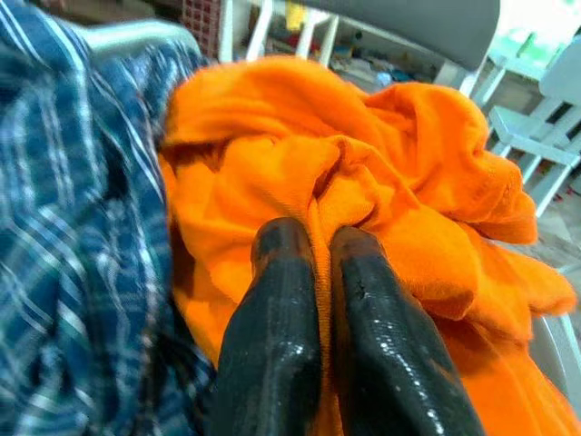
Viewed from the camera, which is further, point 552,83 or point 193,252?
point 552,83

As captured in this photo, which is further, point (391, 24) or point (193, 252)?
point (391, 24)

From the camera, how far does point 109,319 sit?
0.382ft

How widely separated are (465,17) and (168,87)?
667 mm

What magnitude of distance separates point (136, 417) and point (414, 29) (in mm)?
769

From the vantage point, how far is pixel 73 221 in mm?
125

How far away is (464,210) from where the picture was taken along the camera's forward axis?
0.130m

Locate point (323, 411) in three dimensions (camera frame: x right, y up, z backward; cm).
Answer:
(0.5, -3.4, -6.6)

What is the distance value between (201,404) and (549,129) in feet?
5.183

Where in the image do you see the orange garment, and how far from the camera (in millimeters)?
[382,181], 120 millimeters

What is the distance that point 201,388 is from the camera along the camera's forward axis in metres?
0.141

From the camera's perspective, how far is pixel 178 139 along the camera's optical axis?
0.560ft

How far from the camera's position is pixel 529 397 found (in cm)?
12.5

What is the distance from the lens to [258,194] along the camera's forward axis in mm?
113

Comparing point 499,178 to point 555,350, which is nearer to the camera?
point 499,178

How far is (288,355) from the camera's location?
0.183 feet

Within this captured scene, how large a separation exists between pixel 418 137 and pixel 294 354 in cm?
10.6

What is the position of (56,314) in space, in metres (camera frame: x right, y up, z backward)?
(-0.074, -0.030, -0.115)
